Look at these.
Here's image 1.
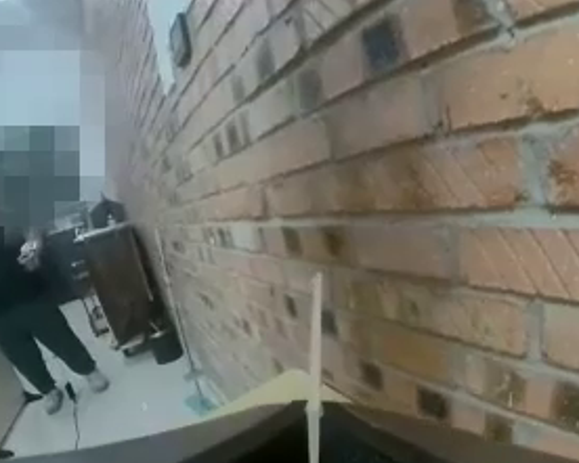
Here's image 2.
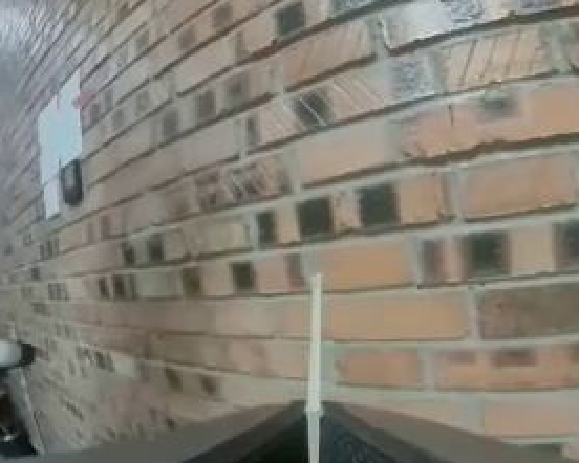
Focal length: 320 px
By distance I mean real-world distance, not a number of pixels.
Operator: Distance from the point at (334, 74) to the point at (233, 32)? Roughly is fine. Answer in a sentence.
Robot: The point at (334, 74) lies at a distance from the point at (233, 32) of about 17 centimetres.
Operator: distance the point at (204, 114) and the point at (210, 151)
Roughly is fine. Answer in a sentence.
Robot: The vector from the point at (204, 114) to the point at (210, 151) has a length of 6 centimetres.
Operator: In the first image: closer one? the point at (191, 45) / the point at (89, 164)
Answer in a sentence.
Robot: Depth-wise, of the point at (191, 45) and the point at (89, 164), the nearer is the point at (191, 45).
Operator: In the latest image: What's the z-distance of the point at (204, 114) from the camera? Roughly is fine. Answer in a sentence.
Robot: The camera is separated from the point at (204, 114) by 44 centimetres.
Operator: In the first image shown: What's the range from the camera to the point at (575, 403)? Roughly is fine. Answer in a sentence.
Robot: Relative to the camera, the point at (575, 403) sits at a depth of 17 centimetres.
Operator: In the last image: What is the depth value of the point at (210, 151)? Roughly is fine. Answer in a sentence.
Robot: The picture puts the point at (210, 151) at a depth of 44 centimetres.
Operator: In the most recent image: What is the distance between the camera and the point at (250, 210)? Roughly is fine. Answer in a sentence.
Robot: The point at (250, 210) sits 41 centimetres from the camera.
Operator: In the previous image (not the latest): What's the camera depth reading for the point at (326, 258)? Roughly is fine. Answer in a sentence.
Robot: Relative to the camera, the point at (326, 258) sits at a depth of 40 centimetres.
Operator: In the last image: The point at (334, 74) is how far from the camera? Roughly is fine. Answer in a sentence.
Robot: The distance between the lens and the point at (334, 74) is 33 centimetres.
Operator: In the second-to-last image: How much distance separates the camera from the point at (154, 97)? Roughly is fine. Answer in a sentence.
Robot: In camera coordinates, the point at (154, 97) has a depth of 94 centimetres.
